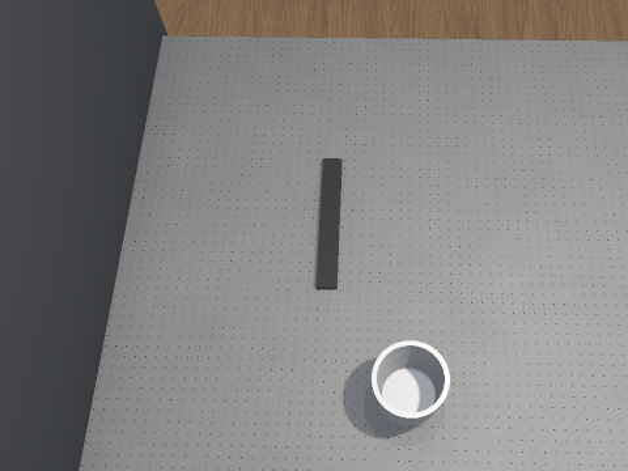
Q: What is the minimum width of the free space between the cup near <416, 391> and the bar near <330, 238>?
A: around 3.0 inches
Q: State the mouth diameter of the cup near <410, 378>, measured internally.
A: around 1.8 inches
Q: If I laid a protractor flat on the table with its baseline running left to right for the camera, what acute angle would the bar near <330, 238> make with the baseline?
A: around 87 degrees
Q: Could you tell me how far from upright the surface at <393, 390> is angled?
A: around 90 degrees
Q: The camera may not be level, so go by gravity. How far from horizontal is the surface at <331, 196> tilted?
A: around 0 degrees
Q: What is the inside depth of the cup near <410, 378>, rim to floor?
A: around 1.8 inches
